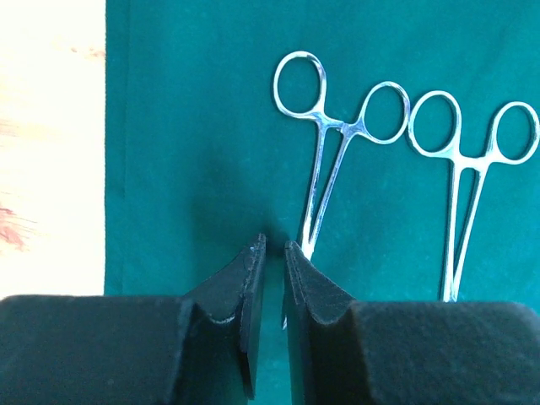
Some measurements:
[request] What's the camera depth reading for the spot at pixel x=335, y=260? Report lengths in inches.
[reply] It's about 6 inches away.
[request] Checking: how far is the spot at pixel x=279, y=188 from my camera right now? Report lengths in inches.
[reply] About 6 inches.
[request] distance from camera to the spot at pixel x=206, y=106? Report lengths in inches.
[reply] Estimated at 5 inches.
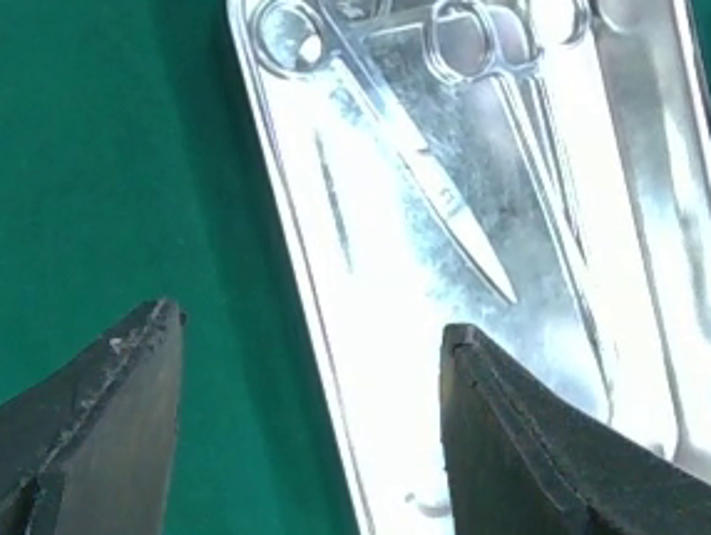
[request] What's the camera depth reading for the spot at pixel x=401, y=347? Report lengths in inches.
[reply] It's about 13 inches away.
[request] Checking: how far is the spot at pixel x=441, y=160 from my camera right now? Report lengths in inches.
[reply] About 13 inches.
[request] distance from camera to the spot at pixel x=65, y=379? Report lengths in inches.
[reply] Estimated at 4 inches.
